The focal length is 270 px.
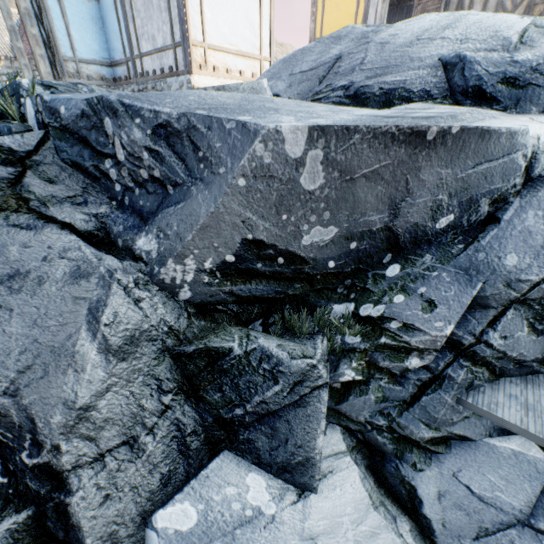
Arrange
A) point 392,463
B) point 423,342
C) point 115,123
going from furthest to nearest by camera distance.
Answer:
1. point 392,463
2. point 423,342
3. point 115,123

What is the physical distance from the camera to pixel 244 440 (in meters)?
3.17

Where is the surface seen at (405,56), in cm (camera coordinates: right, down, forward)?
(201, -324, 409)

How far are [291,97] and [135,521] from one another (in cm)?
583

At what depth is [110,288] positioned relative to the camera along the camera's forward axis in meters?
2.68

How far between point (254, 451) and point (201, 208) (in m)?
2.81

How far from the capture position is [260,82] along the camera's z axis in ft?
13.0

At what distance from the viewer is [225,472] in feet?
10.00

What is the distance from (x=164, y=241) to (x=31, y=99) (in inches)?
84.3

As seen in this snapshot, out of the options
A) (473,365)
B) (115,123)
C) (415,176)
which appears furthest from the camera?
(473,365)

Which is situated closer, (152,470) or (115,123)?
(115,123)

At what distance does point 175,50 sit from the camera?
22.8 feet

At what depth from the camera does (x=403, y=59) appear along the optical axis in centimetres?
408

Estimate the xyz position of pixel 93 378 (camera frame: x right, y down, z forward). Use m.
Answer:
(-1.63, 0.97, 2.48)

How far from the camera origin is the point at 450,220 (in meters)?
3.08

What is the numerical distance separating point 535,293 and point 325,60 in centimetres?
465

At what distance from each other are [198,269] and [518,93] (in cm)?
446

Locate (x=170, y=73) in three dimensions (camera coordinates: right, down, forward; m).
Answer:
(-2.75, -5.37, 7.36)

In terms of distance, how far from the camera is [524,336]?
3.22 m

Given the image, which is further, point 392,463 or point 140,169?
point 392,463

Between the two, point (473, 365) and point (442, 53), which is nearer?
point (473, 365)

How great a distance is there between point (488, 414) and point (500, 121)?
132 inches

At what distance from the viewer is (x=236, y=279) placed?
3.18 metres
